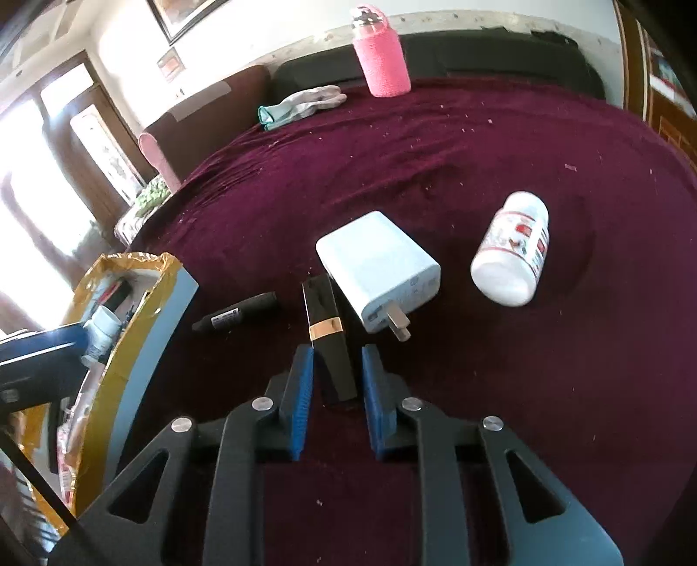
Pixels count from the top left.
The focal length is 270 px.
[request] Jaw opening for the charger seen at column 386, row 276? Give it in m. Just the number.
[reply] 0.044
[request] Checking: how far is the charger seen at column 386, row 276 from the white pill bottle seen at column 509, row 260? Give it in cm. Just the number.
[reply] 6.0
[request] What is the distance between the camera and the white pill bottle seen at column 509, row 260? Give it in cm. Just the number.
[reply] 10.4
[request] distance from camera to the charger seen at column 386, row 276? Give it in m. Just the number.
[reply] 0.122
